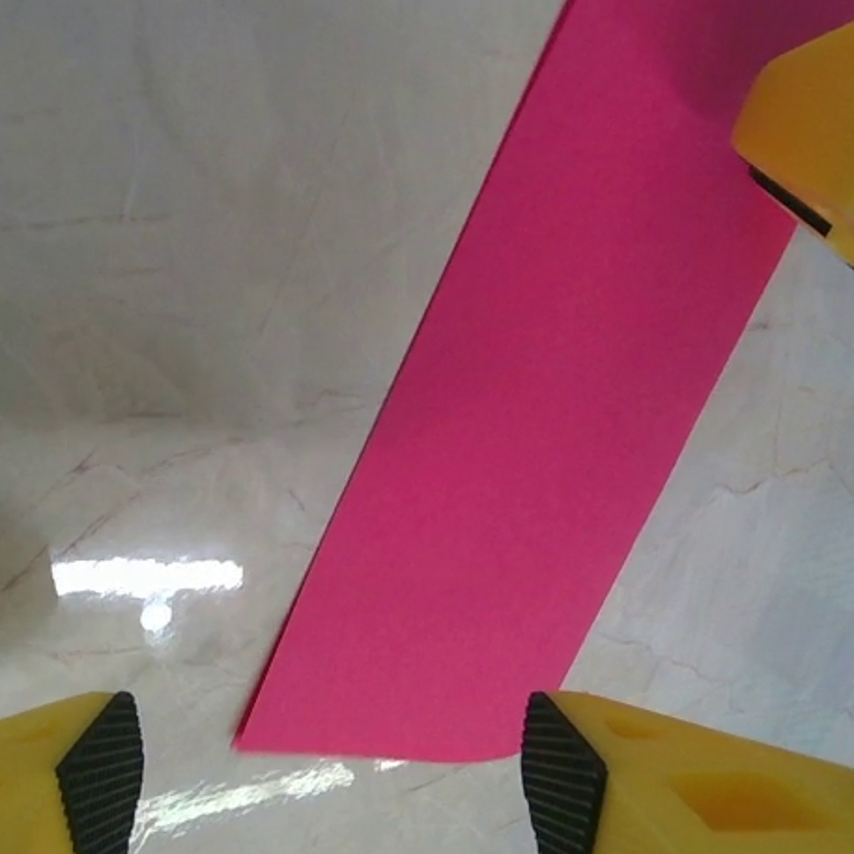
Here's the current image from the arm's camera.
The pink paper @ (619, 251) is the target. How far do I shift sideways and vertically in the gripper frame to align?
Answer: Right: 2.3 inches and up: 1.8 inches.
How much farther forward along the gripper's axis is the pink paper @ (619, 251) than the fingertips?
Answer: 3.1 inches.
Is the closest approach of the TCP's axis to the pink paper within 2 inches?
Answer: No.
